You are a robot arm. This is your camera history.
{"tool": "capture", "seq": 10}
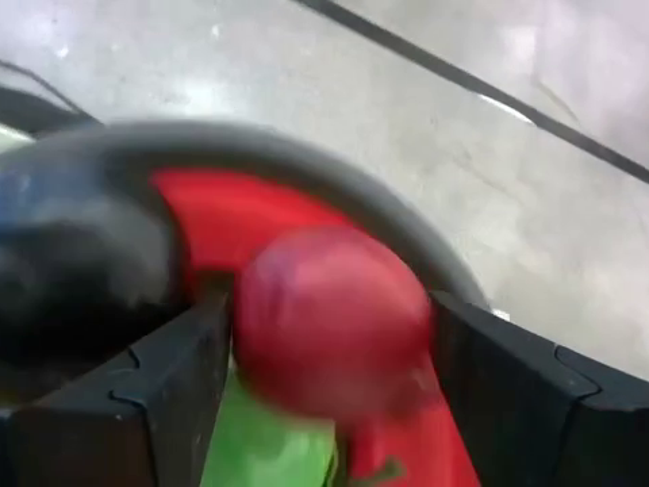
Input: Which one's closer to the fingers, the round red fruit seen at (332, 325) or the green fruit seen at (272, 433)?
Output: The round red fruit.
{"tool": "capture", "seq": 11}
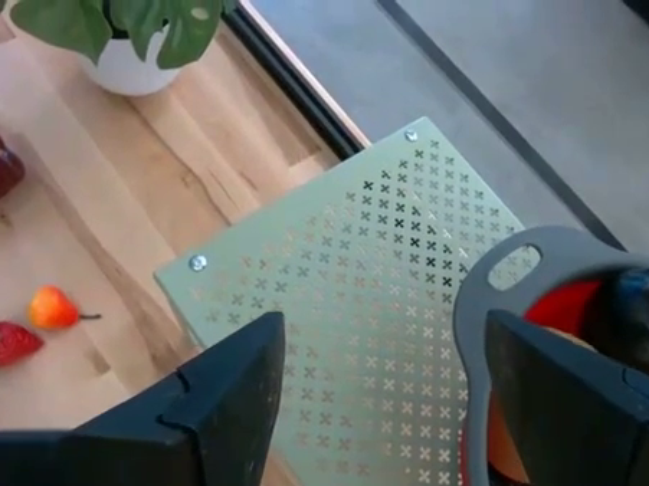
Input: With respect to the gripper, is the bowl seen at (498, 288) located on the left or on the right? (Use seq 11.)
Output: Right.
